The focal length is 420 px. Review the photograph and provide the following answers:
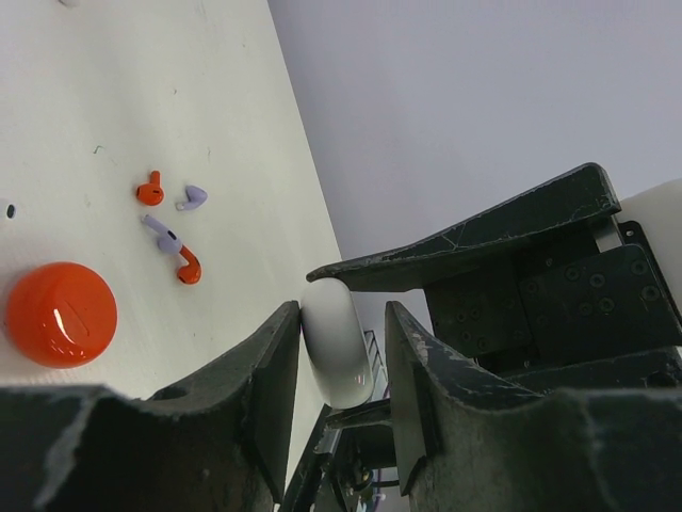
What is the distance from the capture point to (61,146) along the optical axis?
8.82 inches

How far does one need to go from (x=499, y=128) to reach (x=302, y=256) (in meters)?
0.429

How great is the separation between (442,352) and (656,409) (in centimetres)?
6.4

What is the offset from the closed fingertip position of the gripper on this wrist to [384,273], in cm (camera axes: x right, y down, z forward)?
(1.7, -1.2, 2.1)

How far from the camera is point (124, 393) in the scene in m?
0.226

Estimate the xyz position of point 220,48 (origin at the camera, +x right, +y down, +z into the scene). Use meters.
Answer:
(-0.142, -0.230, 0.459)

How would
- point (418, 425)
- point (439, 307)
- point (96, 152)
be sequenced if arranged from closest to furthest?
point (418, 425), point (439, 307), point (96, 152)

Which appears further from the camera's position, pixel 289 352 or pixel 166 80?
pixel 166 80

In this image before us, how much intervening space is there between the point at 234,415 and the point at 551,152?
780 millimetres

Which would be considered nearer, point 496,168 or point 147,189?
point 147,189

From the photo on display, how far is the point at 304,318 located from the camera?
0.144m

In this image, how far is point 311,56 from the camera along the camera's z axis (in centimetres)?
75.5

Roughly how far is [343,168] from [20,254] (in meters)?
0.638

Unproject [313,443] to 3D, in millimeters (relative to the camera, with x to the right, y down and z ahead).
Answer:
(-37, 204, 450)

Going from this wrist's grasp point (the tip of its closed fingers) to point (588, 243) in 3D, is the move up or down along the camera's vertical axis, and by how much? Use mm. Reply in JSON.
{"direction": "up", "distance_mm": 24}

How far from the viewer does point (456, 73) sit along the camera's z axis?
0.717 metres

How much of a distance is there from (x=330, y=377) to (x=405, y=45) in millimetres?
719

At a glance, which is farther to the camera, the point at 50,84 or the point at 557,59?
the point at 557,59

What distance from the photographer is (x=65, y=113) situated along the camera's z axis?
232 mm

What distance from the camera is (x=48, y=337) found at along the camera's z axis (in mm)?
174

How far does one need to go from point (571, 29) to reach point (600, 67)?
7.9cm

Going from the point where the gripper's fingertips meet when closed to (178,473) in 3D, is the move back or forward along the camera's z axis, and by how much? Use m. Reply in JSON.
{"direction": "back", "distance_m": 0.101}

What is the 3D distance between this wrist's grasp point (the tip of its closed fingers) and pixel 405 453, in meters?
0.064

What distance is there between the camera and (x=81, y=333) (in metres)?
0.187

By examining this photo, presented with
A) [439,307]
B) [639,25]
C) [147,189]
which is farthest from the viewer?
[639,25]

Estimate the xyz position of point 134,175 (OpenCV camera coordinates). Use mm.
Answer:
(-142, -53, 276)

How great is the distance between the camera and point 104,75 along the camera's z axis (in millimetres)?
270
